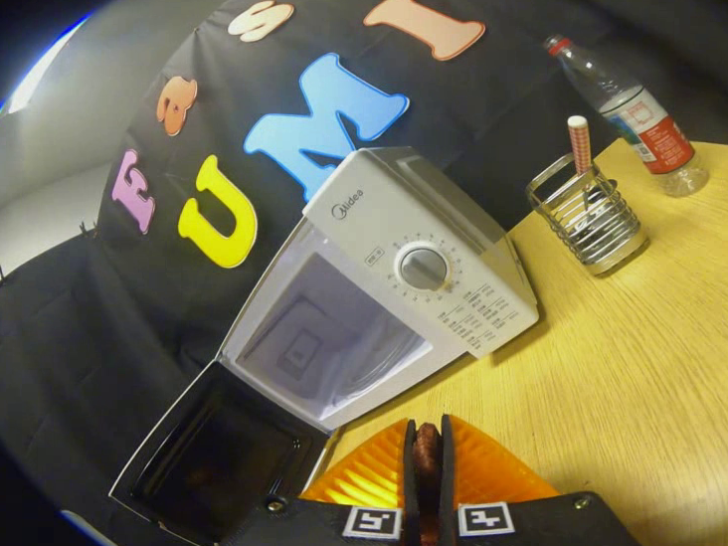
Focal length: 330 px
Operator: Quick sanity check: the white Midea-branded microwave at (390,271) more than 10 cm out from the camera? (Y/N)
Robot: Y.
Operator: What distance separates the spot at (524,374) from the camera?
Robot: I'd say 23.4 cm.
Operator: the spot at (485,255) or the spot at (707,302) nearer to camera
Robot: The spot at (707,302).
